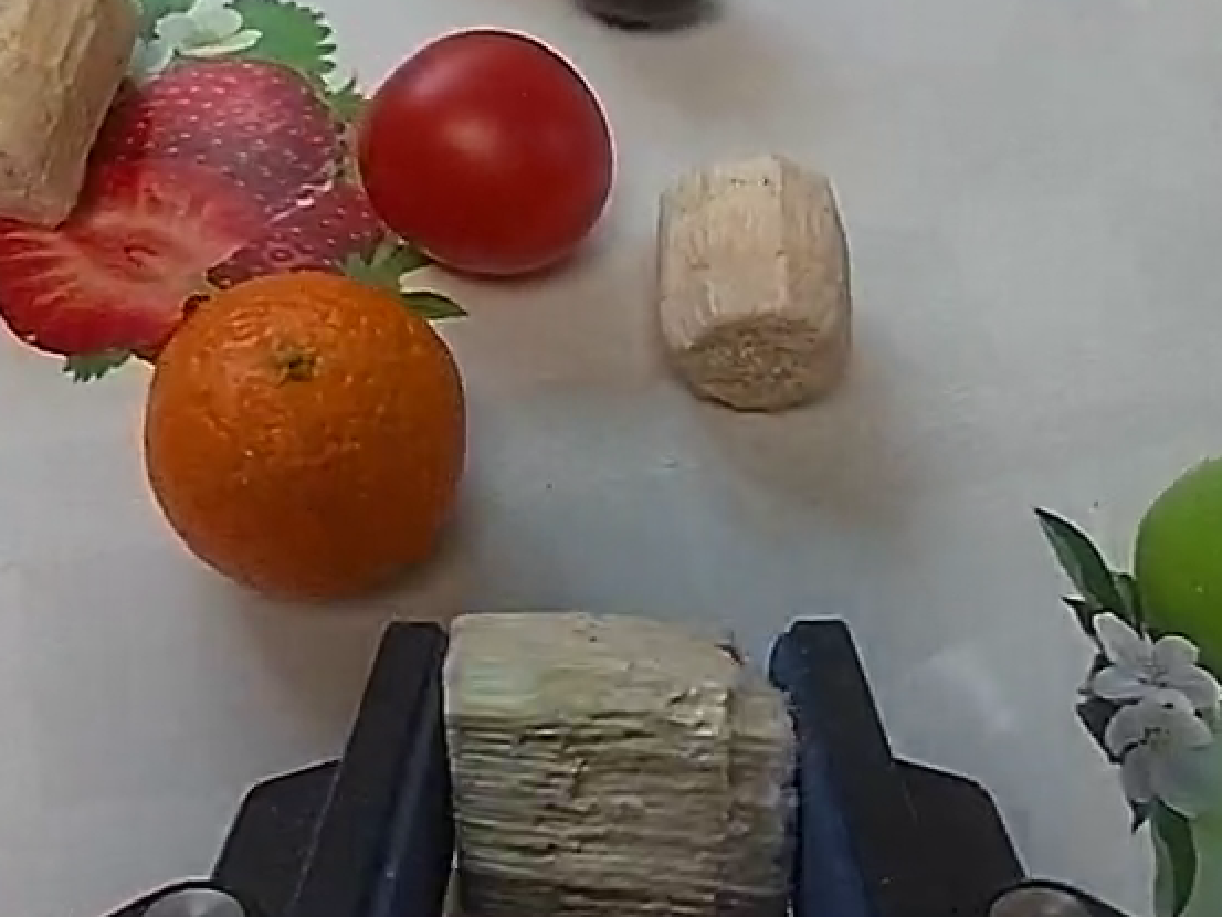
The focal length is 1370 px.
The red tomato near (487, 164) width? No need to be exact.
3 cm
